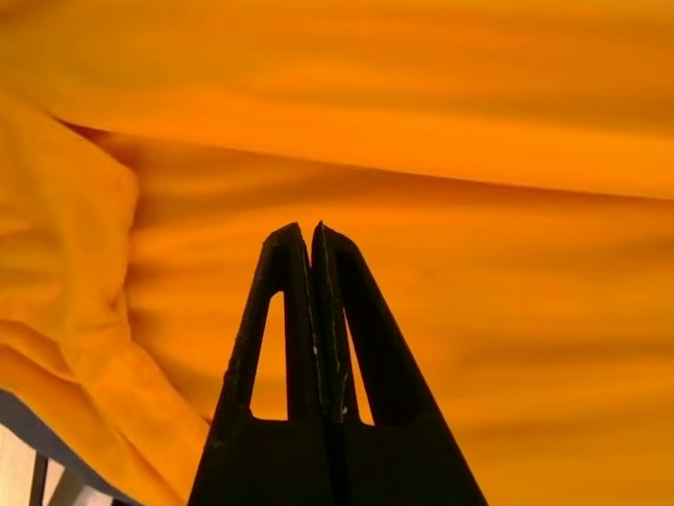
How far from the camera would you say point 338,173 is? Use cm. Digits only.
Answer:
19.7
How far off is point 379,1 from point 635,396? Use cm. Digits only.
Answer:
14.1
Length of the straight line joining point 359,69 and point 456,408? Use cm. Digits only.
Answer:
11.6
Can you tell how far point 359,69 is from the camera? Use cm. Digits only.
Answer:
18.6
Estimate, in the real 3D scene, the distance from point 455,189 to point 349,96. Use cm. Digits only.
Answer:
4.5
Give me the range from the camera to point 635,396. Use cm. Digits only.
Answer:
18.5
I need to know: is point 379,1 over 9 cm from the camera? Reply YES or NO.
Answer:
YES.
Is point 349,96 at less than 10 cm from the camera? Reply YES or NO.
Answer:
NO.
